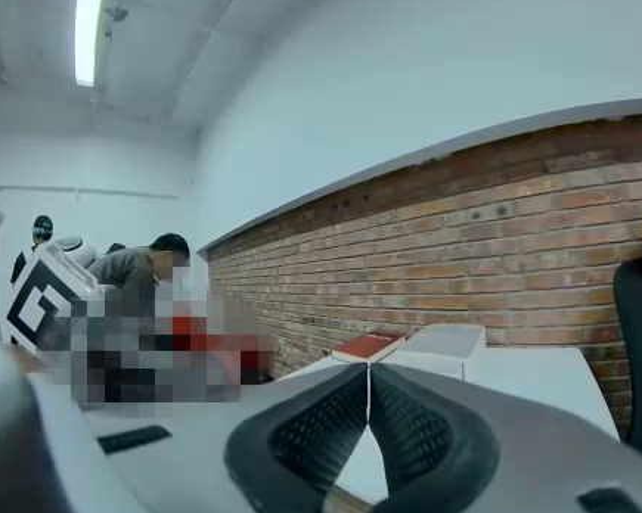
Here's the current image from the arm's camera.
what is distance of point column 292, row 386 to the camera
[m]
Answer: Approximately 0.090 m.
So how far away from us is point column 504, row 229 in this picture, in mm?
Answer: Approximately 527 mm.
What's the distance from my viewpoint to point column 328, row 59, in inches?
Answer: Approximately 34.6 in.
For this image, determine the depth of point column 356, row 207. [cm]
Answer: Approximately 96.3 cm.
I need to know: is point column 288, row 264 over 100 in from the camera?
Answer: No.
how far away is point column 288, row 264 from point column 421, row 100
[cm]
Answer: Approximately 108.2 cm.
